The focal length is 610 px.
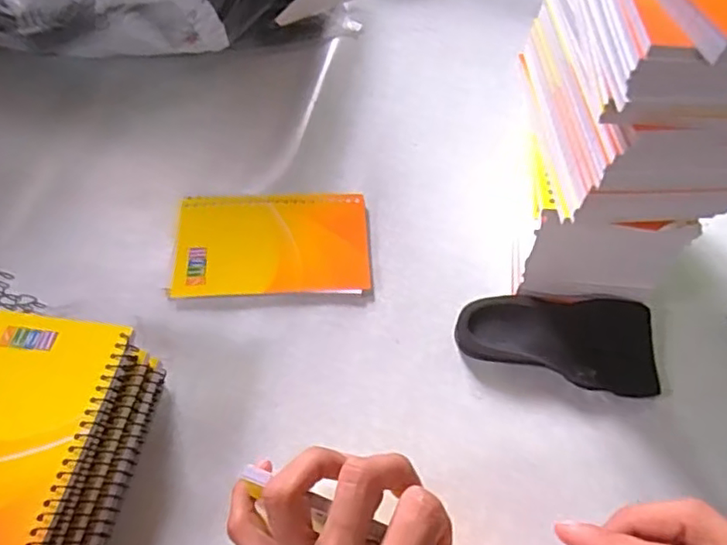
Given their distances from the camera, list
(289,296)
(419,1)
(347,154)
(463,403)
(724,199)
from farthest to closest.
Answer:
(419,1)
(347,154)
(289,296)
(463,403)
(724,199)

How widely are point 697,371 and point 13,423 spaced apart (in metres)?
0.385

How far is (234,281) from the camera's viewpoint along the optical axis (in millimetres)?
407

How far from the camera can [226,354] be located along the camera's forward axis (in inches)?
15.15

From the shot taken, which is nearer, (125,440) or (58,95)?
(125,440)

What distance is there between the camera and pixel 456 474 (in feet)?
1.115

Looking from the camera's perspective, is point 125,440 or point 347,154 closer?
point 125,440

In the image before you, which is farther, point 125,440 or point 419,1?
point 419,1

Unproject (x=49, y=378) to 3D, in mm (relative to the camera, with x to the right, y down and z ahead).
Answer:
(-164, 55, 317)

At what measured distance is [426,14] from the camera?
57.0 cm

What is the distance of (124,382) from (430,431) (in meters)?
0.175

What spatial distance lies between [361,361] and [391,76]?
0.268 m

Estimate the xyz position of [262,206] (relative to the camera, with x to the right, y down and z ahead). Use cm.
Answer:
(-7.2, -4.7, 43.3)

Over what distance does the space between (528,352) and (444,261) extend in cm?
8.9

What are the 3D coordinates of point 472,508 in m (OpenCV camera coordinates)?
(0.059, 0.128, 0.330)

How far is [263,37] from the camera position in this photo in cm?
53.5

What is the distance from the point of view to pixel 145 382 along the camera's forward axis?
0.349 meters

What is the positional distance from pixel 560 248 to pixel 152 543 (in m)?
0.275

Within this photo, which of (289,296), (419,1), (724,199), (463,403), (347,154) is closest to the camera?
(724,199)

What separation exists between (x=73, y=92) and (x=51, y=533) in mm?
365

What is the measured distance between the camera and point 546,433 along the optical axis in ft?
1.170

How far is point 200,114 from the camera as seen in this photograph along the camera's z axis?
49.6cm

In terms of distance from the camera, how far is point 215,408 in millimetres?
366
